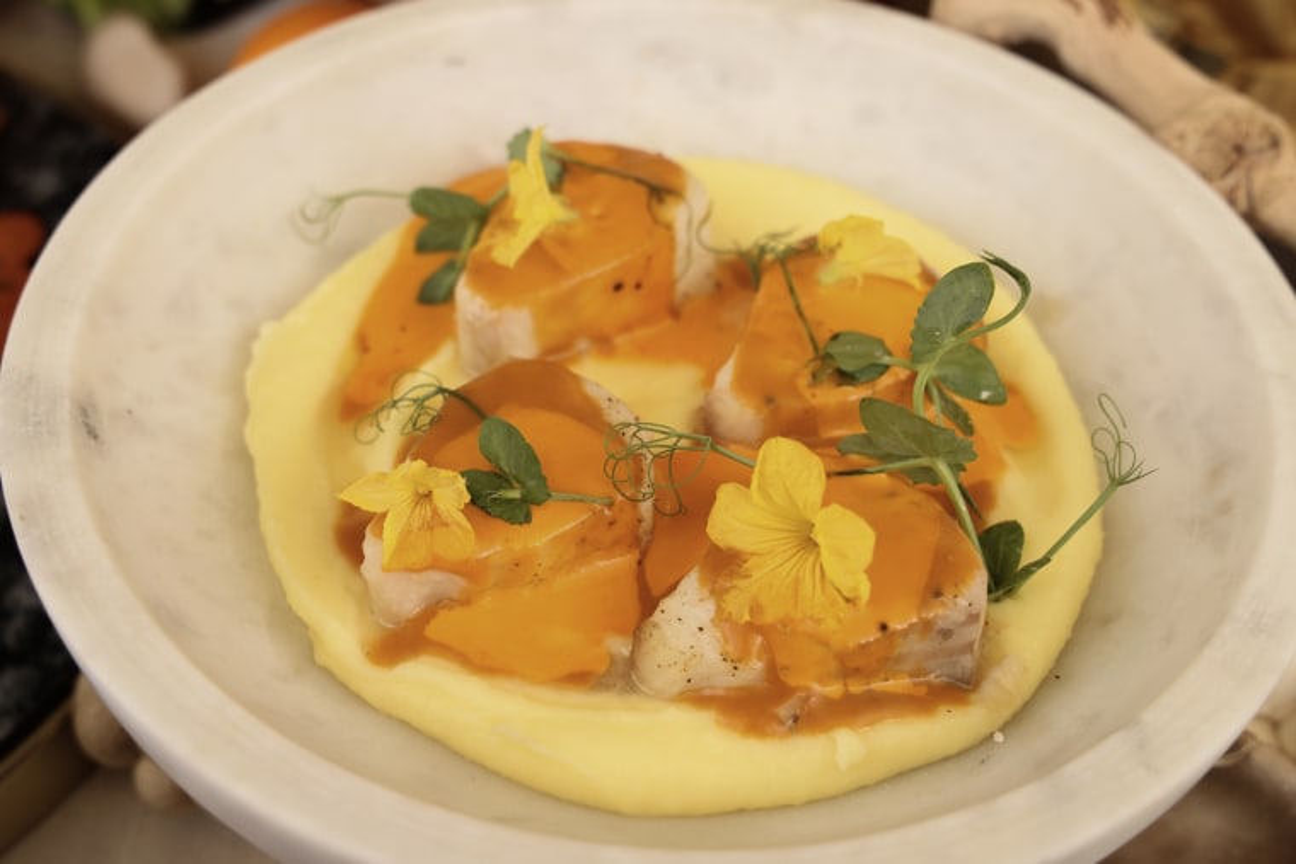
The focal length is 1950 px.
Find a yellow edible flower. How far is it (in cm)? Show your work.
Location: (790, 541)
Edge pixels: (761, 445), (815, 621)
Apparent span = √((815 - 761)² + (621 - 445)²) = 184 px
Physical span ≈ 3.4 cm
Depth = focal length × physical span / apparent span = 1950 × 3.4 / 184 = 36.0 cm
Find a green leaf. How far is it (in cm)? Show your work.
Location: (906, 442)
Edge pixels: (848, 435), (971, 460)
Apparent span = √((971 - 848)² + (460 - 435)²) = 126 px
Physical span ≈ 2.4 cm
Depth = focal length × physical span / apparent span = 1950 × 2.4 / 126 = 37.1 cm
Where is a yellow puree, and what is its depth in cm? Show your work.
Location: (635, 725)
Edge pixels: (266, 527), (1085, 588)
Apparent span = √((1085 - 266)² + (588 - 527)²) = 821 px
Physical span ≈ 16.6 cm
Depth = focal length × physical span / apparent span = 1950 × 16.6 / 821 = 39.4 cm
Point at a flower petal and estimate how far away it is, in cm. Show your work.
Location: (529, 205)
Edge pixels: (510, 266), (543, 130)
Apparent span = √((543 - 510)² + (266 - 130)²) = 140 px
Physical span ≈ 3.0 cm
Depth = focal length × physical span / apparent span = 1950 × 3.0 / 140 = 41.8 cm
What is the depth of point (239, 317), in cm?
45.9
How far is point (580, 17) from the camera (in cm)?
50.3
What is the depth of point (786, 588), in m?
0.358
